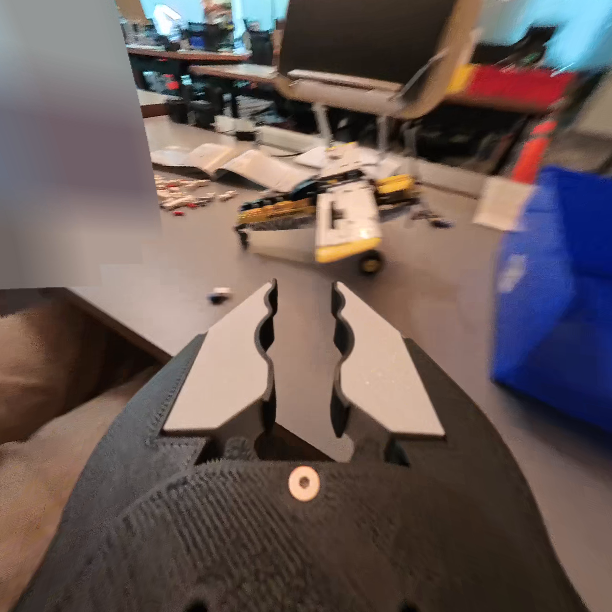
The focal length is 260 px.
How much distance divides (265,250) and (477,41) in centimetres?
249.9

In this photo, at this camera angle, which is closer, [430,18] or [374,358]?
[374,358]

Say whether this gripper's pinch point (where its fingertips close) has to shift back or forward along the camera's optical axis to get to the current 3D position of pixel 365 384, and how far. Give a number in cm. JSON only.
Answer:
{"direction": "back", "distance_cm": 7.8}

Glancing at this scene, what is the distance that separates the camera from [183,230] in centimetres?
36.4

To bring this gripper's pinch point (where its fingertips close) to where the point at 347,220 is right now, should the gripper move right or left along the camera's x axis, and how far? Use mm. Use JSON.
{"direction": "right", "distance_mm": 36}

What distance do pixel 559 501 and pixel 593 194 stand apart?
34.9cm

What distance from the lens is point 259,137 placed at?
0.735 metres

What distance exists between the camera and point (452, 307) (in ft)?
0.952

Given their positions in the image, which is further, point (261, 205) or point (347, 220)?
point (261, 205)

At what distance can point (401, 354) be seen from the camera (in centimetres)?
8.6

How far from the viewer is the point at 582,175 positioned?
0.306 meters

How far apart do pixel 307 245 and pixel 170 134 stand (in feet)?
2.091

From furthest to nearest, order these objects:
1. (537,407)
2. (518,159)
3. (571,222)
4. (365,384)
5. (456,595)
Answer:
(518,159)
(571,222)
(537,407)
(365,384)
(456,595)

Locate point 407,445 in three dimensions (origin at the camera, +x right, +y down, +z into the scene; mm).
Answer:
(24, 33, 60)

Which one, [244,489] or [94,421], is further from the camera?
[94,421]

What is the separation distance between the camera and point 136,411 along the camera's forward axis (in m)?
0.067

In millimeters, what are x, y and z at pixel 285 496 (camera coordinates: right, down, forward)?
(-4, 36, 48)

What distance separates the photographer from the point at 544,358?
0.176 metres

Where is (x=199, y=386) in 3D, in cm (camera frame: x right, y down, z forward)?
(-3.1, 2.3, 7.4)

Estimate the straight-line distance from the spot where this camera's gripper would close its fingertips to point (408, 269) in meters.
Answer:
0.230

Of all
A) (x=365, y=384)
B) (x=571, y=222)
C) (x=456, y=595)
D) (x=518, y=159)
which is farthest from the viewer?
(x=518, y=159)

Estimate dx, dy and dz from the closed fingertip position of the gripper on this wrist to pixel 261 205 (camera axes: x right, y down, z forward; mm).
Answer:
(-54, -108, 160)

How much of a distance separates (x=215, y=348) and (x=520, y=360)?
0.209 metres

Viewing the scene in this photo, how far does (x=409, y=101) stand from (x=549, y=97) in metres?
1.396

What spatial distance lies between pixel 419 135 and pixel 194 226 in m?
2.116

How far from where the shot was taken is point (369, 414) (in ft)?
0.219

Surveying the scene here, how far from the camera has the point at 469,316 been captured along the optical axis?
28.2 centimetres
